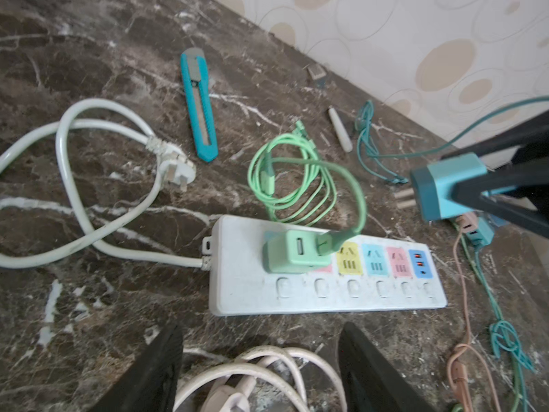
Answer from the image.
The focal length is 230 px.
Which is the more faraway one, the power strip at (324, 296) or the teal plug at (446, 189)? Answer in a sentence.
The more distant is the power strip.

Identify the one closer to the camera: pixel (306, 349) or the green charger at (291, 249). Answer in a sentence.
The green charger at (291, 249) sits closer.

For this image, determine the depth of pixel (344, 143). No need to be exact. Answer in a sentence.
The camera is 15 inches from pixel (344, 143).

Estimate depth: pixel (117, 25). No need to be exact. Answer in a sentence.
Its depth is about 10 inches.

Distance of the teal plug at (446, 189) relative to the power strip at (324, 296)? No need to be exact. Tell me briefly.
Straight line: 5 inches.

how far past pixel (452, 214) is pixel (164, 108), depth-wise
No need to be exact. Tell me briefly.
Something like 2 inches.

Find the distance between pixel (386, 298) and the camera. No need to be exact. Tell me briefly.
Looks like 10 inches.

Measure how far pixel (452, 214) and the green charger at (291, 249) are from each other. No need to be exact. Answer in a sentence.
It's about 5 inches.

